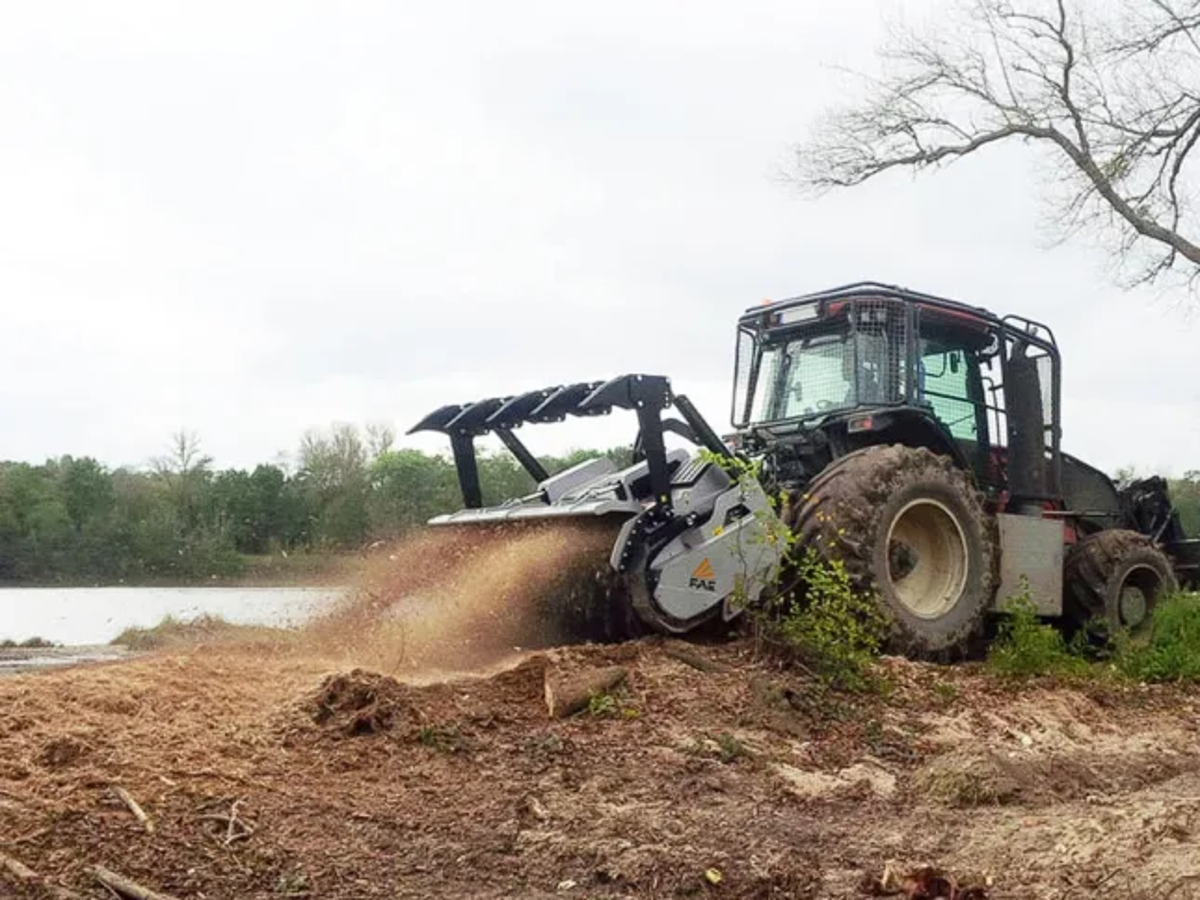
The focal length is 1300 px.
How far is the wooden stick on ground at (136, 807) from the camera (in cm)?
414.5
